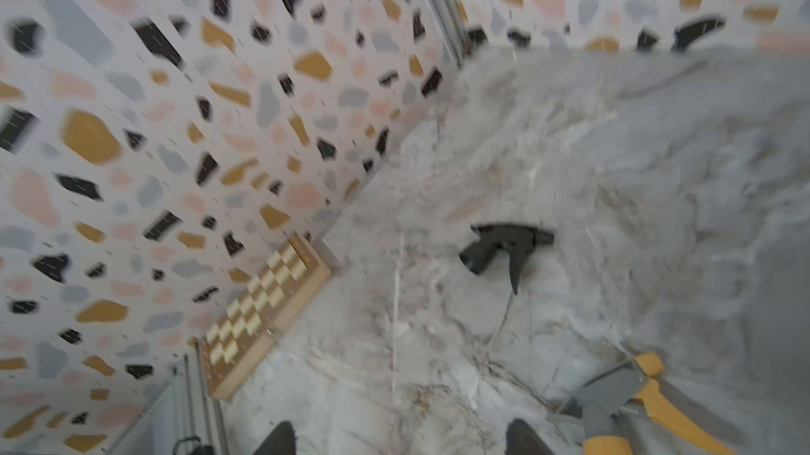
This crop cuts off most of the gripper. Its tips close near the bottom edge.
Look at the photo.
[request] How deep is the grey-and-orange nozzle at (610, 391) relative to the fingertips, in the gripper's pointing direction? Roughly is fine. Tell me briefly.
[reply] Close to 11cm.
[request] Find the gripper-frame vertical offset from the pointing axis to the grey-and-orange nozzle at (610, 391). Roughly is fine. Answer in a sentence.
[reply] The gripper should go 11cm down.
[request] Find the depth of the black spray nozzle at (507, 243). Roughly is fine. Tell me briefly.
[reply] Around 35cm.
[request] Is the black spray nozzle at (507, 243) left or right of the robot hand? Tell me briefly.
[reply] Right for the black spray nozzle at (507, 243).
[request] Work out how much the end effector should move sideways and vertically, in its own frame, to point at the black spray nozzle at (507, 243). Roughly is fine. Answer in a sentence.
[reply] The gripper should go 11cm right and 6cm down.
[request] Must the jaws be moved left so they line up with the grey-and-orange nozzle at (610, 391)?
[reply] no
